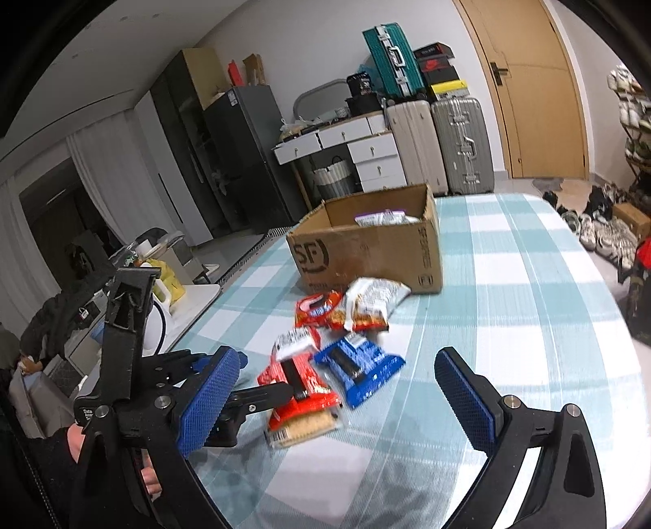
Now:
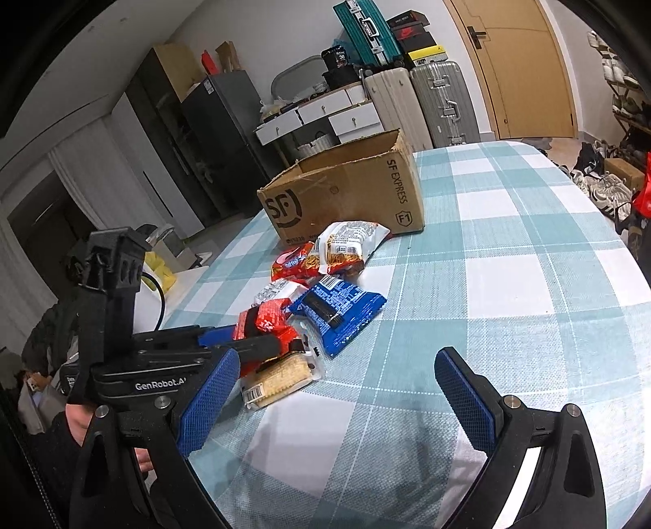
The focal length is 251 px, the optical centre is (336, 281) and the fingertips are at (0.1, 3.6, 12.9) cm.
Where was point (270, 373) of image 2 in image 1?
[296, 418]
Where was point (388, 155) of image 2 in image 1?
[420, 223]
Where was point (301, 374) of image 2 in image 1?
[325, 422]
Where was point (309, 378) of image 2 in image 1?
[332, 426]
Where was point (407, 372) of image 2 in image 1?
[420, 427]
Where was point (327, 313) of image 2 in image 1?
[352, 370]
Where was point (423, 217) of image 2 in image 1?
[442, 278]
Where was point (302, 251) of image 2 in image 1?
[327, 302]
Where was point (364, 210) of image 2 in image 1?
[389, 269]
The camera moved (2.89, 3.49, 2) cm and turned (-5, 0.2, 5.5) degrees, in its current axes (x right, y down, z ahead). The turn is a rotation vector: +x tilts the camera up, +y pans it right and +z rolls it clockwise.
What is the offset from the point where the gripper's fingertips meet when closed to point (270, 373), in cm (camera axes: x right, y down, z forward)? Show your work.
In image 1: (296, 418)
Lens distortion: noticeable, but triangulation still works here
Without the rotation = (296, 418) rotated by (5, -0.2, -5.5) degrees = (309, 394)
Parallax in x = 309 - 270 = 39 px
Pixels from centre = 309 - 336 = -27 px
Depth = (focal length * move right - pixels from centre * move ahead) / parallax = (251 * 2.89 - (-27) * 2) / 39 = (725.39 - (-54)) / 39 = 779.39 / 39 = 20.0 cm
Right of the camera ≈ -5.7 cm
Down from the camera ≈ 7.9 cm
Offset = (right, down, depth) - fingertips = (-5.7, 7.9, 20.0) - (0.1, 3.6, 12.9) = (-5.8, 4.3, 7.1) cm
Between the fingers? no
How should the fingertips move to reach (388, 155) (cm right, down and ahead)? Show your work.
In image 1: (420, 223)
Lens distortion: too large to triangulate
Depth by eye ≈ 22.3 cm
Right of the camera ≈ 5.1 cm
Down from the camera ≈ -12.6 cm
Offset = (right, down, depth) - fingertips = (5.1, -12.6, 22.3) - (0.1, 3.6, 12.9) = (5.0, -16.2, 9.4) cm
Between the fingers? no
